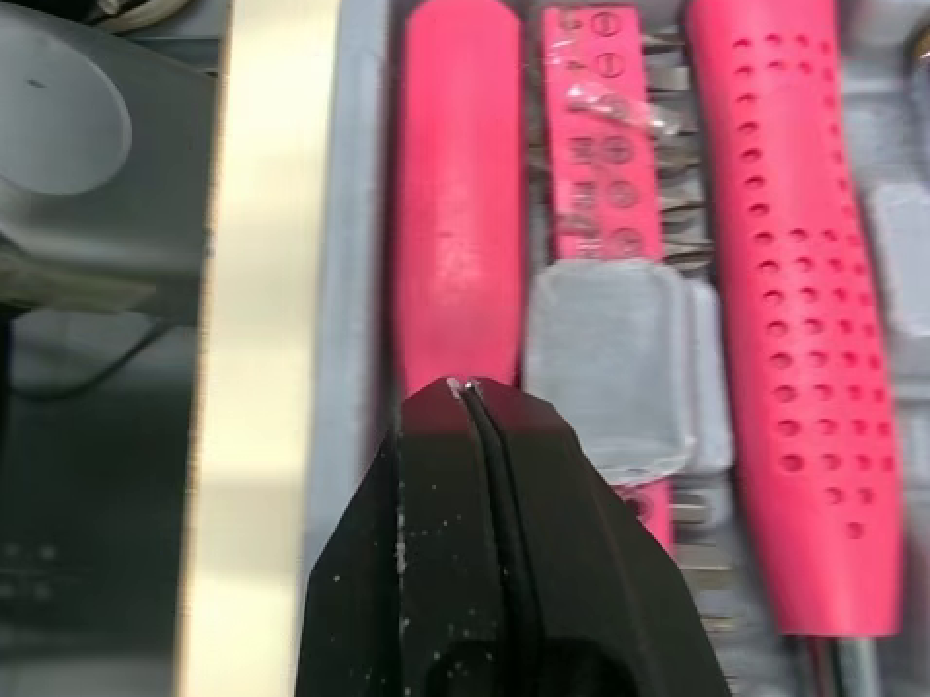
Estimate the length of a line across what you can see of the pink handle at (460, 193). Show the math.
Real size ≈ 2.0 cm
Opposite edges: (393, 193), (524, 193)
Size in the image = 524 − 393 = 131 px
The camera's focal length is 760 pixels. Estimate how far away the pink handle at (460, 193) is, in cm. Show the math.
Depth = focal length × real size ÷ size in the image = 760 × 2.0 ÷ 131 = 11.6 cm
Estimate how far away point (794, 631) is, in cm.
10.0
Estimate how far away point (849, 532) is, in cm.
10.0
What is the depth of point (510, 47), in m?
0.12
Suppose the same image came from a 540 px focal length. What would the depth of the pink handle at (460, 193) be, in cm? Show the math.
Depth = focal length × real size ÷ size in the image = 540 × 2.0 ÷ 131 = 8.2 cm
